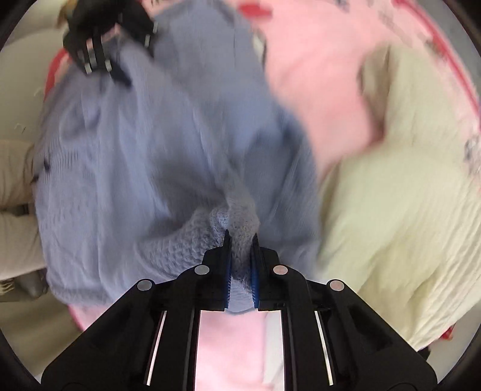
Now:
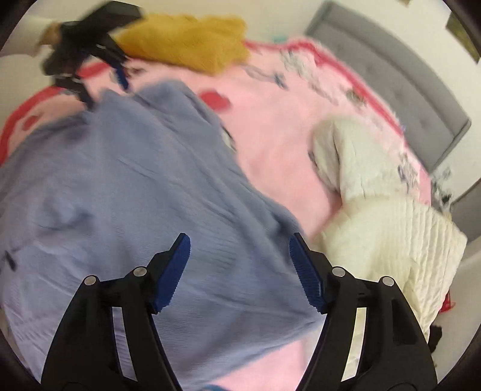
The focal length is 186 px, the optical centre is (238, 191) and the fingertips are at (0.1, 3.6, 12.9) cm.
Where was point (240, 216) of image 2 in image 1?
[229, 115]
